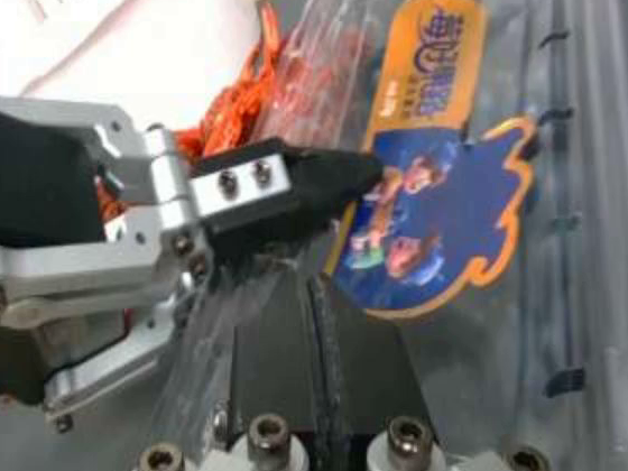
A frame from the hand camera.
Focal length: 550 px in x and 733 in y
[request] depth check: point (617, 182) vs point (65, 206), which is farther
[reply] point (617, 182)
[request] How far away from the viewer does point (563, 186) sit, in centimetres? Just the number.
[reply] 17.9
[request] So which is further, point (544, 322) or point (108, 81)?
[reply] point (108, 81)
